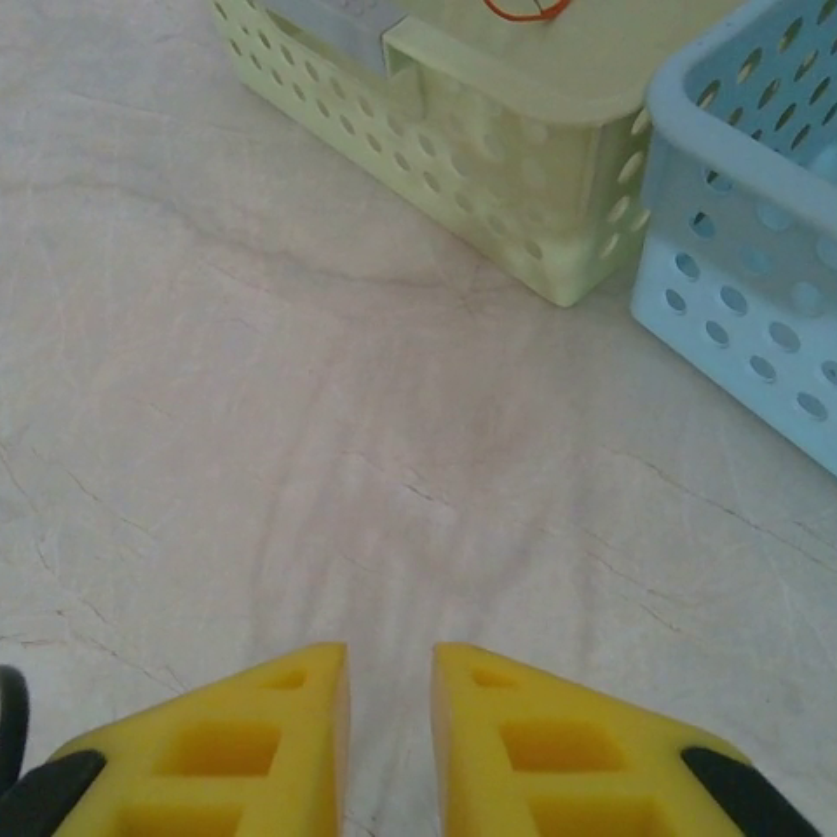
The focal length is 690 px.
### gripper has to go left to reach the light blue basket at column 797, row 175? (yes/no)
No

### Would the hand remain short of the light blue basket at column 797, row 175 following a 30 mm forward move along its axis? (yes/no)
Yes

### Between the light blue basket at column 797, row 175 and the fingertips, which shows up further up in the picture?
The light blue basket at column 797, row 175

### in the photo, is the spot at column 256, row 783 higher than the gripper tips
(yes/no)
No

